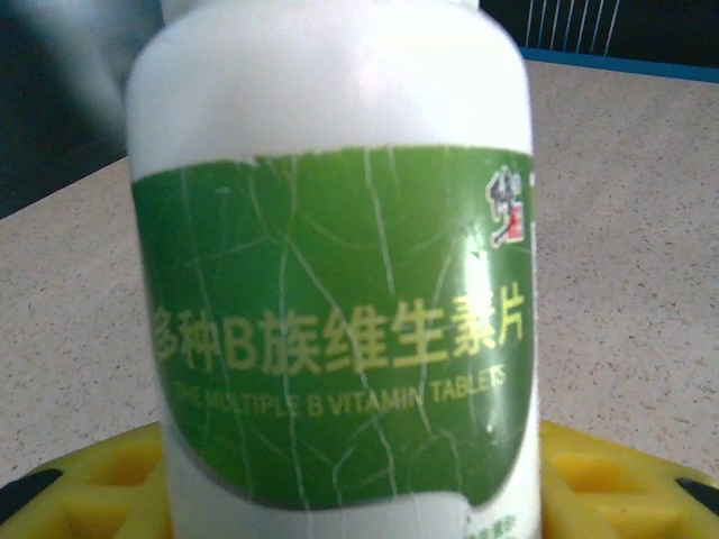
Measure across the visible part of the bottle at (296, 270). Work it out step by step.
Physical size ~ 4.8 cm
Edges: (145, 273), (533, 266)
Size in the image = sqrt((533 - 145)**2 + (273 - 266)**2) = 388 px
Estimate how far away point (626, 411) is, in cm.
22.5
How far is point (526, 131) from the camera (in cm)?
5.6
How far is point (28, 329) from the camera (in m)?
0.33
